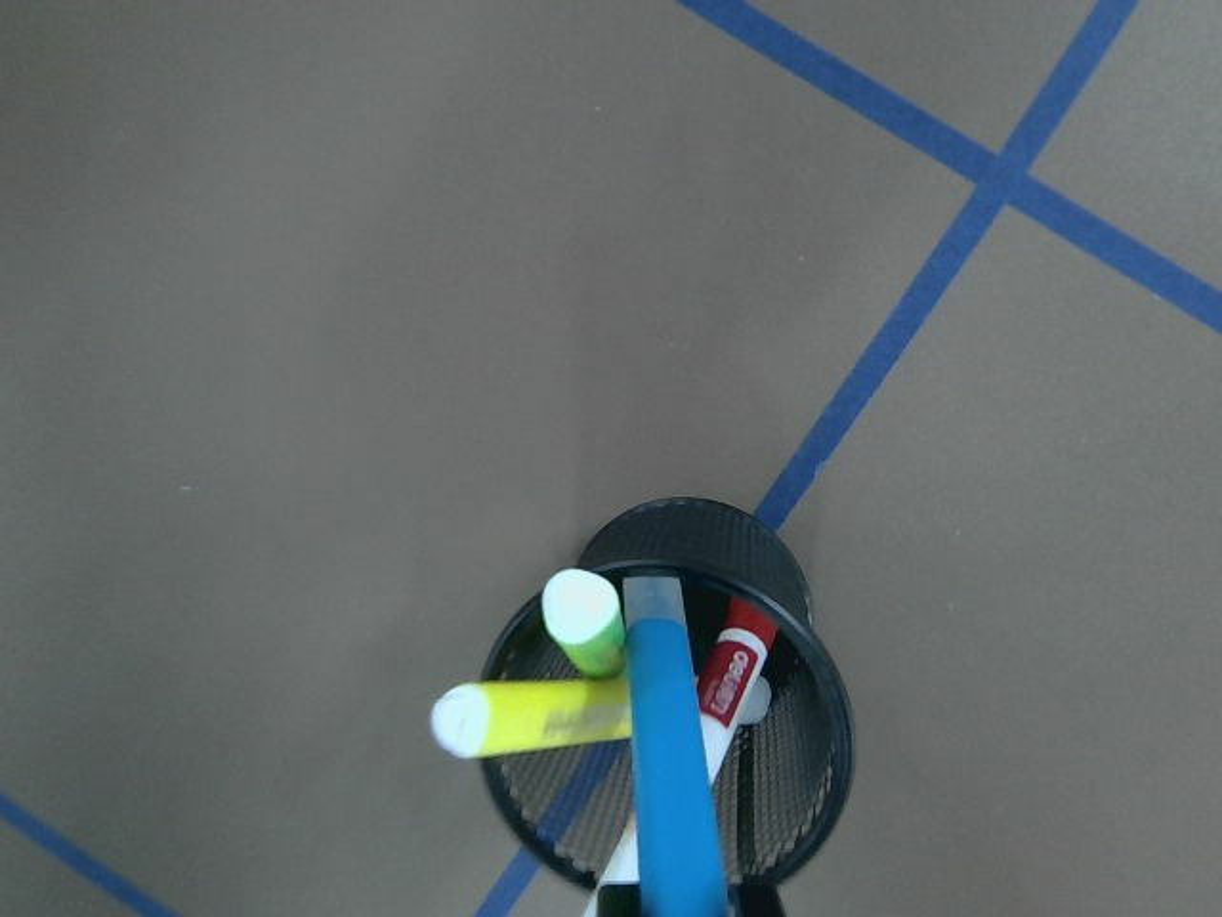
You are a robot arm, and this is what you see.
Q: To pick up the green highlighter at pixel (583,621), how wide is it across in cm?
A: 1.7 centimeters
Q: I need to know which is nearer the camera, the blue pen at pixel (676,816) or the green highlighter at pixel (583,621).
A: the blue pen
